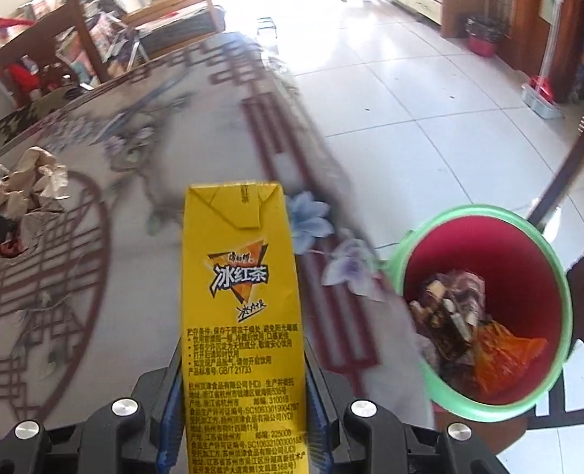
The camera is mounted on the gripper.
<question>What's the difference between how far the spot at (269,87) is and how far the spot at (66,469) is from the camera? [inches]</question>
<answer>By about 14.7 in.</answer>
<question>Camera distance of the spot at (387,173)? [inches]</question>
<answer>The depth is 50.8 in.</answer>
<question>How far back from the lens is the spot at (169,104)? [inches]</question>
<answer>17.6 in or so.</answer>
